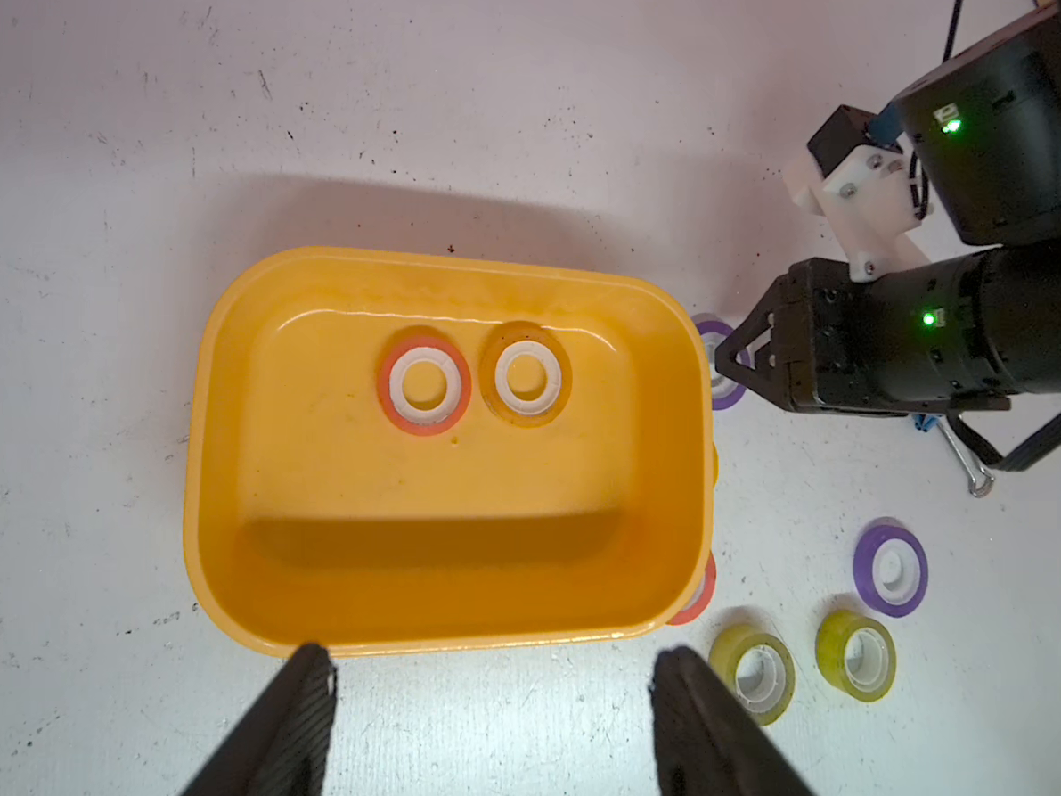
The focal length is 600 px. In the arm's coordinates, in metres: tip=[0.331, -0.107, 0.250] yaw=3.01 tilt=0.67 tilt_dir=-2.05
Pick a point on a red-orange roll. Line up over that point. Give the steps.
Red-orange roll: pixel (423, 383)
Going straight down, the gripper lands at: (374, 512)
Gap right in the image ≈ 0.025 m
Gap up in the image ≈ 0.066 m
Image right, in the arm's axes = (cos(yaw), sin(yaw)) = (cos(3.01), sin(3.01)) = (-0.991, 0.131)
Image up, in the arm's axes = (-sin(yaw), cos(yaw)) = (-0.131, -0.991)
Move = gap right × image right + gap up × image up = 0.025 × (-0.991, 0.131) + 0.066 × (-0.131, -0.991) = (-0.033, -0.062) m
New position = tip + move = (0.331, -0.107) + (-0.033, -0.062) = (0.298, -0.169) m
Distance to move = √((-0.033)² + (-0.062)²) = 0.070 m
Lined up before the move (within 0.02 m)? 0.070 ≥ 0.02, so no
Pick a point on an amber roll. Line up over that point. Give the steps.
Amber roll: pixel (526, 374)
Going straight down, the gripper lands at: (374, 512)
Gap right in the image ≈ 0.084 m
Gap up in the image ≈ 0.072 m
Image right, in the arm's axes = (cos(yaw), sin(yaw)) = (cos(3.01), sin(3.01)) = (-0.991, 0.131)
Image up, in the arm's axes = (-sin(yaw), cos(yaw)) = (-0.131, -0.991)
Move = gap right × image right + gap up × image up = 0.084 × (-0.991, 0.131) + 0.072 × (-0.131, -0.991) = (-0.093, -0.060) m
New position = tip + move = (0.331, -0.107) + (-0.093, -0.060) = (0.238, -0.167) m
Distance to move = √((-0.093)² + (-0.060)²) = 0.111 m
Lined up before the move (within 0.02 m)? 0.111 ≥ 0.02, so no
